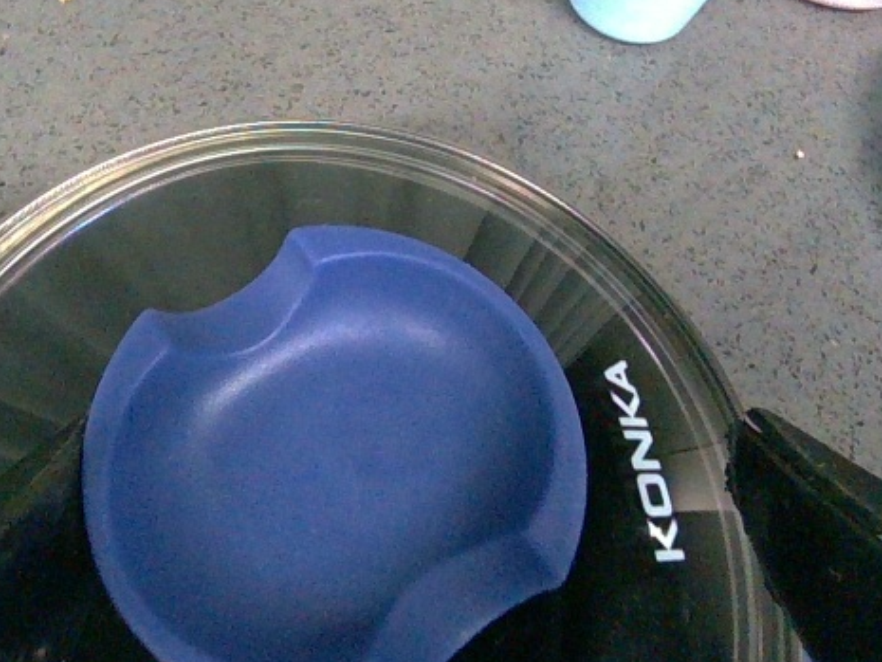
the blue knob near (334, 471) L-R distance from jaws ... Left: 1.1 centimetres
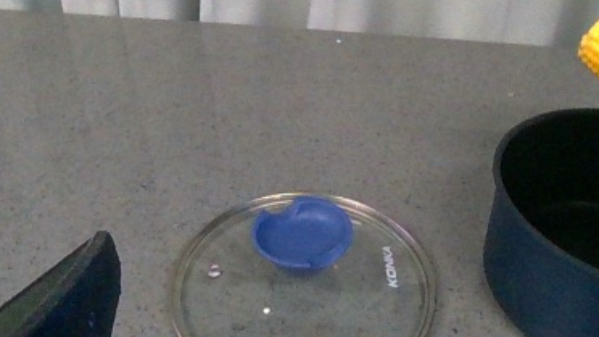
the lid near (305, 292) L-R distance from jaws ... Left: 1.3 centimetres
